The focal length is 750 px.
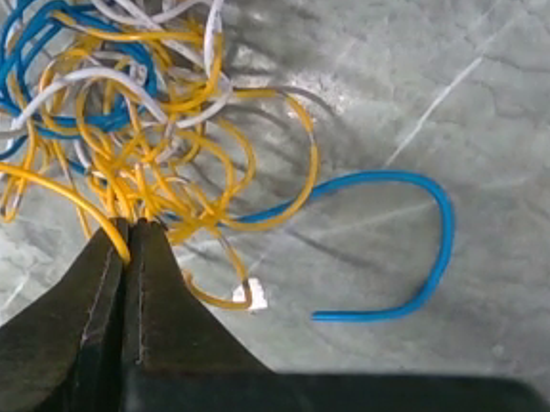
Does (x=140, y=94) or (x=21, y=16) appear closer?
(x=140, y=94)

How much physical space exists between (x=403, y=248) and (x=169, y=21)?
0.076 metres

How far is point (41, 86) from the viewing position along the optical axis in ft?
0.587

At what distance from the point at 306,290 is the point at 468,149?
0.171ft

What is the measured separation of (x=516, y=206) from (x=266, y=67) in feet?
0.206

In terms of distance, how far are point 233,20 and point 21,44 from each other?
0.177ft

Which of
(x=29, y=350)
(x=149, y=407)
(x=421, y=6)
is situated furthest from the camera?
(x=421, y=6)

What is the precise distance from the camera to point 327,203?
0.182 meters

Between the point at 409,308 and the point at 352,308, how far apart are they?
0.014 metres

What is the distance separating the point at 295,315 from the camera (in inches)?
7.61

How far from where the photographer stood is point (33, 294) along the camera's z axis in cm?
22.3

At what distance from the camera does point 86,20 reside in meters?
0.172

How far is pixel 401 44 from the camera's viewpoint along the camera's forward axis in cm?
16.7

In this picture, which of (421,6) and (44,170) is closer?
(421,6)

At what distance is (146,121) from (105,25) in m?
0.025

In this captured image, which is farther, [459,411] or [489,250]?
[489,250]

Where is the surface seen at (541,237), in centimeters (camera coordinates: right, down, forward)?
(5.5, 0.6, 16.8)

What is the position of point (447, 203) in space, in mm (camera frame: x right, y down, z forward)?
(37, -1, 173)

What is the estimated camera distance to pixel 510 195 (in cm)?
16.8

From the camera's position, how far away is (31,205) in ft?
0.702

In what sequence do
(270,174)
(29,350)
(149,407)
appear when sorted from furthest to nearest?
(270,174) → (29,350) → (149,407)

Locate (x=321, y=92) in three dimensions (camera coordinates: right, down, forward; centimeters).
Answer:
(1.0, -2.6, 17.6)

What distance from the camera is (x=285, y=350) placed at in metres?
0.197
